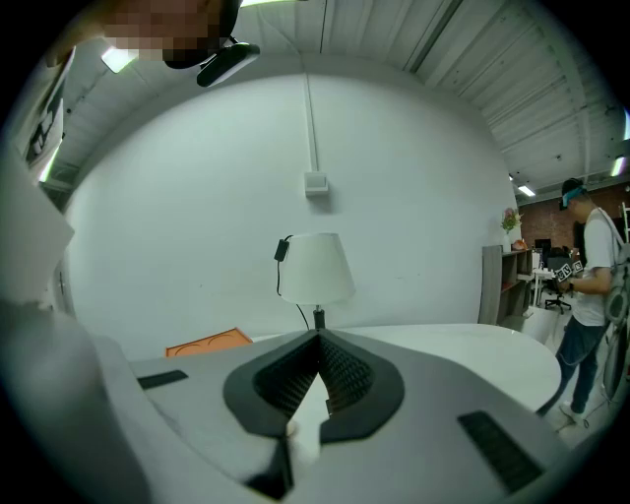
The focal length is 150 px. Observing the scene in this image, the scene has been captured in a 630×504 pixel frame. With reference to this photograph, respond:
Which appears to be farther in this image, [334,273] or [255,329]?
[255,329]

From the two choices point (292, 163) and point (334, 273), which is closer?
point (334, 273)

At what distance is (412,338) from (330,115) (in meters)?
1.014

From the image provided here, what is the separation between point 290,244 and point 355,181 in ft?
1.345

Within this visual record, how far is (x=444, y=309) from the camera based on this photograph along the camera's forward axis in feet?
1.998

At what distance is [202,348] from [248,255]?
0.355m

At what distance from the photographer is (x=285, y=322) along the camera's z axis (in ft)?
1.828

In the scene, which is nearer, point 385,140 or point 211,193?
point 211,193

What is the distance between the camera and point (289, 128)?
558 mm

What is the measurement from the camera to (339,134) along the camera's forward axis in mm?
573

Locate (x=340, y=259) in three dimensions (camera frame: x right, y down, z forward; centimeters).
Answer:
(6.1, 1.4, 37.1)

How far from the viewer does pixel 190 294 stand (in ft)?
1.730

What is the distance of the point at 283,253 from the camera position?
402 millimetres

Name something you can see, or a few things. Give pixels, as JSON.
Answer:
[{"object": "person", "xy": [591, 285]}]

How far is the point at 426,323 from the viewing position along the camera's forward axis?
60.0cm

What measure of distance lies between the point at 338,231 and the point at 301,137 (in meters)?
0.459

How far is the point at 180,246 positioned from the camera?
52.5 centimetres

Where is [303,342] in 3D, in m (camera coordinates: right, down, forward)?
(-0.008, 0.057, 0.089)
